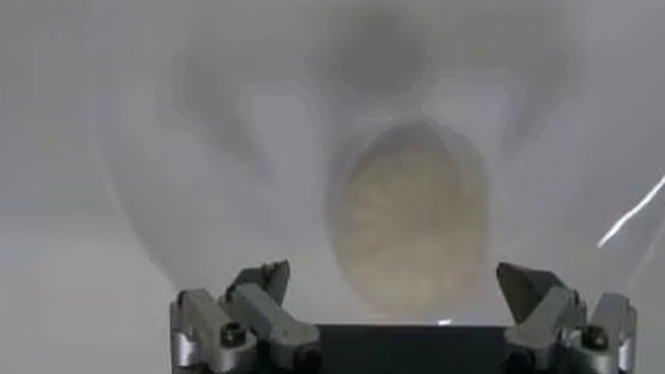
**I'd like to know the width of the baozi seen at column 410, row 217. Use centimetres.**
Around 8.4 cm across.

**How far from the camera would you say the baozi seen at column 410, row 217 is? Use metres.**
The depth is 0.294 m.

